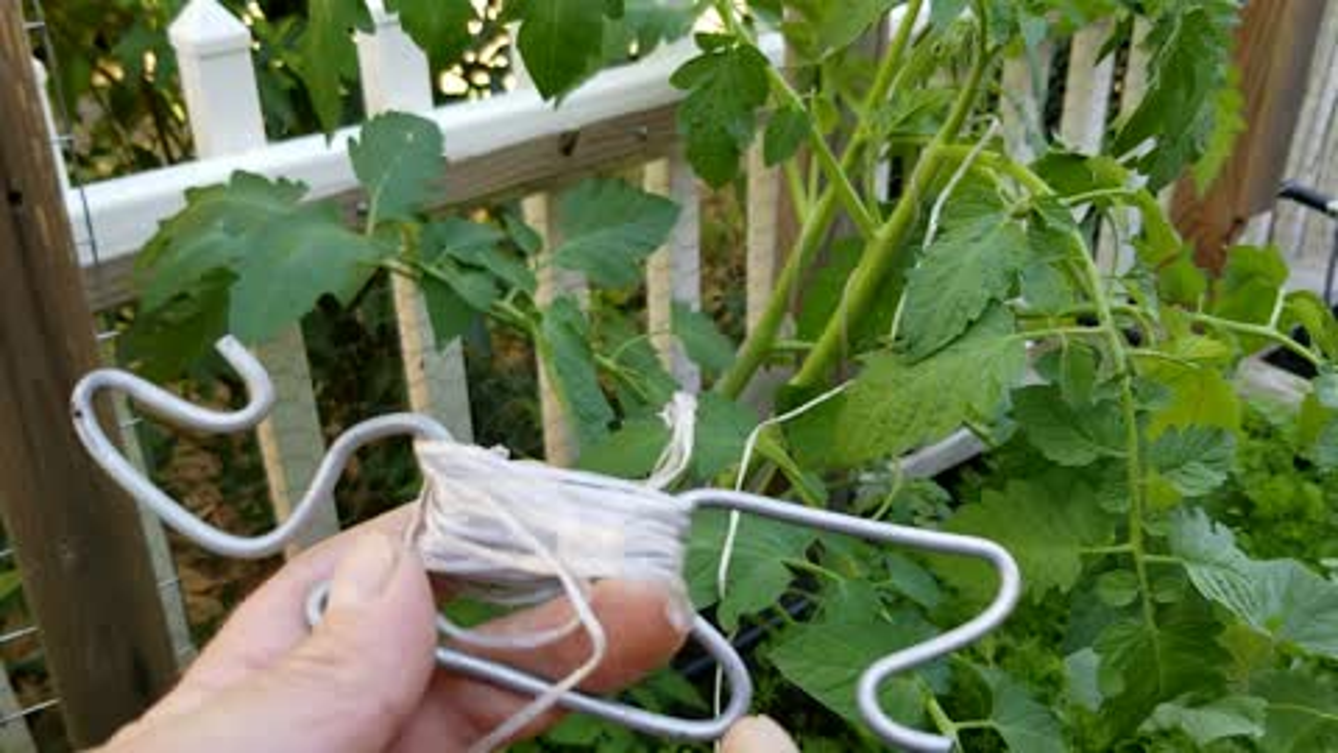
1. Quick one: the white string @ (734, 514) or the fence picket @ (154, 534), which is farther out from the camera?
the fence picket
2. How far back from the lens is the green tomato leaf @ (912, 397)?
about 817 millimeters
